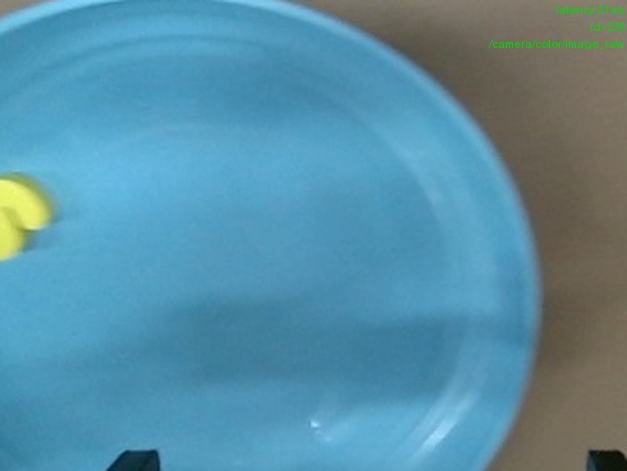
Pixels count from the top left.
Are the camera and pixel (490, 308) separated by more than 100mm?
yes

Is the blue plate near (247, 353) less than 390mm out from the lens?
yes

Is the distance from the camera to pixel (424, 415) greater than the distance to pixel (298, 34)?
yes

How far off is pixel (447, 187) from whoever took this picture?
213mm

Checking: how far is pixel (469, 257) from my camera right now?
221mm

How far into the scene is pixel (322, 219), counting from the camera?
223mm

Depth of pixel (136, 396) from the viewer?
241mm

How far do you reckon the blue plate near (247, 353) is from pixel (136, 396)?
37mm

